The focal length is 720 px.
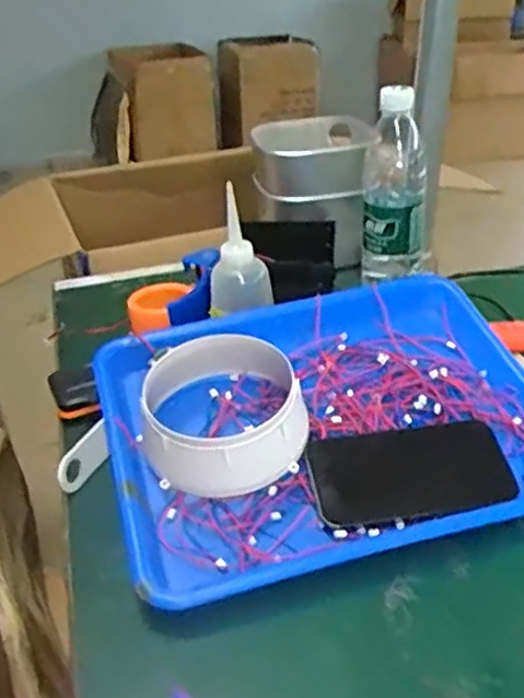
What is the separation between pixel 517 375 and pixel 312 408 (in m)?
0.16

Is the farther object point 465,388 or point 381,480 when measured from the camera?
point 465,388

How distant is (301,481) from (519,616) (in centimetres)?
16.4

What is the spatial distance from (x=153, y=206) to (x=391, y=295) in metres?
0.83

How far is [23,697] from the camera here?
1.586ft

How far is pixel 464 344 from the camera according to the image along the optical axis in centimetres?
63.2

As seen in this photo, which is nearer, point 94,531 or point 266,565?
point 266,565

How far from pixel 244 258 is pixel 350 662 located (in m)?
0.35

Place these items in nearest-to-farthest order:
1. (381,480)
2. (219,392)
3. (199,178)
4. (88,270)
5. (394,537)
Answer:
(394,537) < (381,480) < (219,392) < (88,270) < (199,178)

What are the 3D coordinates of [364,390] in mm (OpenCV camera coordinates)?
(83, 33, 583)

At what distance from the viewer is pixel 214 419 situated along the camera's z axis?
1.879 ft

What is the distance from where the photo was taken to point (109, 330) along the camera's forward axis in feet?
2.05

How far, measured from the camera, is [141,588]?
0.44m

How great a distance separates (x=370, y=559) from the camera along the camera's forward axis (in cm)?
46.9

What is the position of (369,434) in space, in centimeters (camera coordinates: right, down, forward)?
(8.1, 6.5, 55.0)

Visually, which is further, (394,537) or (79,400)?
(79,400)

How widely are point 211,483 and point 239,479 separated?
19 millimetres

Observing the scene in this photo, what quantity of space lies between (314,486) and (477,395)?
163 millimetres

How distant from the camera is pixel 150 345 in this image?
614 millimetres

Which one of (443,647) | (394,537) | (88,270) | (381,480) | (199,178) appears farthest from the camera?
(199,178)

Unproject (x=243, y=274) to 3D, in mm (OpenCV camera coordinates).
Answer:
(-17, -69, 651)

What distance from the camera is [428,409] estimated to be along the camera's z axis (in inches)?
22.40

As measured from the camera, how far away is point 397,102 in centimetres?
68.3
